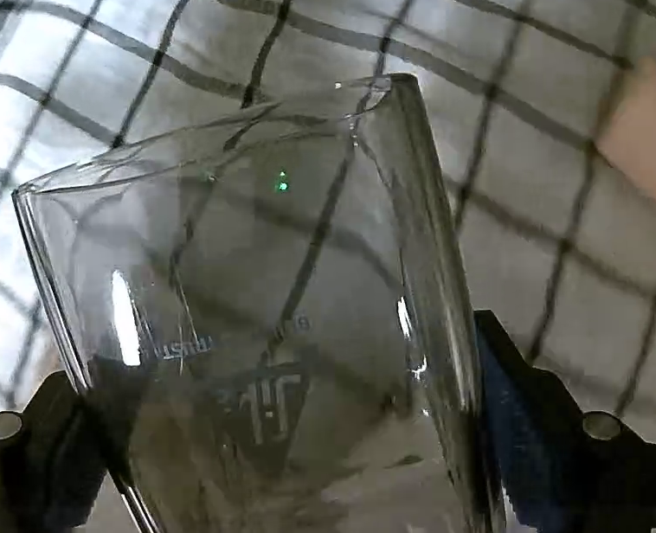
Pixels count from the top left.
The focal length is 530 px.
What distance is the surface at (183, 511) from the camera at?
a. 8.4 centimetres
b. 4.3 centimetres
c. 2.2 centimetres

a.

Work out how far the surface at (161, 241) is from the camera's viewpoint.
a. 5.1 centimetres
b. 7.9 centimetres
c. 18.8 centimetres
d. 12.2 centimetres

b.

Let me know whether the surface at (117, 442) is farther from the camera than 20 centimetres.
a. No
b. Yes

a.

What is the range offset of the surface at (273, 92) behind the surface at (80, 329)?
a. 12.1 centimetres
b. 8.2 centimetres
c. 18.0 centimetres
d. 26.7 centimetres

c.

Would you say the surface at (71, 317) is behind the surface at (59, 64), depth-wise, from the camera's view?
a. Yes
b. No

b.

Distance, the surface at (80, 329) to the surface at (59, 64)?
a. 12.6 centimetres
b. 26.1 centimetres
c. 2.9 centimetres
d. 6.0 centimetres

b.

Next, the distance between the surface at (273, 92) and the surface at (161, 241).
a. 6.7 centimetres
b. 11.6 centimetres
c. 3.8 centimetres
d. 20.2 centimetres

d.

